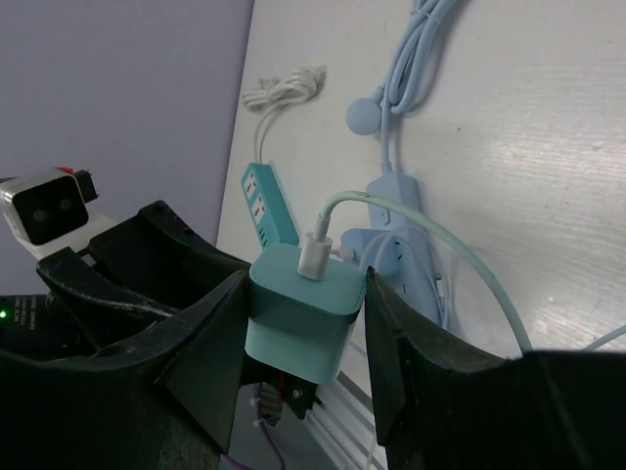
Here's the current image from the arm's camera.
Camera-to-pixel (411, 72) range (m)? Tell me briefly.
Estimated at 0.35 m.
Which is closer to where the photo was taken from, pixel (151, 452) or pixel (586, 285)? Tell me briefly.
It looks like pixel (151, 452) is nearer.
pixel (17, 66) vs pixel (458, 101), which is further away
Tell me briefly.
Pixel (17, 66) is more distant.
